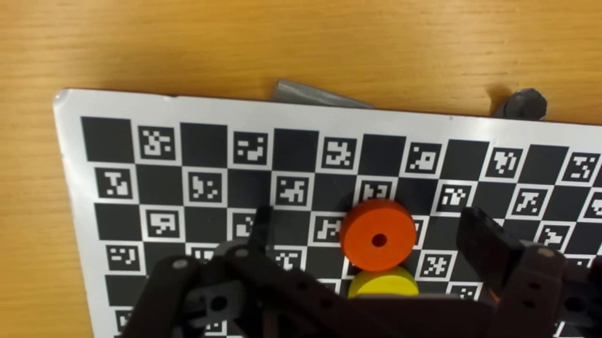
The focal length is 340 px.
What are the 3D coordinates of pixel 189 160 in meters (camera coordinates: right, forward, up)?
(-0.050, 0.153, 0.005)

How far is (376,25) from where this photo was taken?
16.1 centimetres

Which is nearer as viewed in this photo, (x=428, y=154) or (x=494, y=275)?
(x=494, y=275)

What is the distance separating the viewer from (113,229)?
0.16m

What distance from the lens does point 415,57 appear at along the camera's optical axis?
16.6cm

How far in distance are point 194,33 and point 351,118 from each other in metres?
0.08

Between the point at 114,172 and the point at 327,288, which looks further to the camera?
the point at 114,172

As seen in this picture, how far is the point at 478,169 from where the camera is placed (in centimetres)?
16.5

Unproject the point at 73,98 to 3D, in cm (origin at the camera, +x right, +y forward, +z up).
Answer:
(-9.3, 14.1, 3.0)

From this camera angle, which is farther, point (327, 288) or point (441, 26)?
point (441, 26)

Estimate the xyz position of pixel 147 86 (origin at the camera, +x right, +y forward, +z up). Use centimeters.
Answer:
(-7.2, 16.1, 4.0)

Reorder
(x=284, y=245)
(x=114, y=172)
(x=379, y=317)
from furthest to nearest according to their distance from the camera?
(x=284, y=245)
(x=114, y=172)
(x=379, y=317)

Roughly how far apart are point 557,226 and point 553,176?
0.03m

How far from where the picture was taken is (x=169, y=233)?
16.6cm

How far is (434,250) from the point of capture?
7.13 inches

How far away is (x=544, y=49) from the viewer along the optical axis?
170 millimetres

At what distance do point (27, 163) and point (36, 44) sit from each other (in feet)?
0.18

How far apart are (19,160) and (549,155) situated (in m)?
0.25

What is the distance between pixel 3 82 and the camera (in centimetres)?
15.5

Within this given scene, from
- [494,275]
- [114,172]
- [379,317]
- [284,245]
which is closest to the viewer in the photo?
[379,317]

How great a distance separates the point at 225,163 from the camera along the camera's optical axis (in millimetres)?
155

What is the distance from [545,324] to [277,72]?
0.14 m

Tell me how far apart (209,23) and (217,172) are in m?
0.07
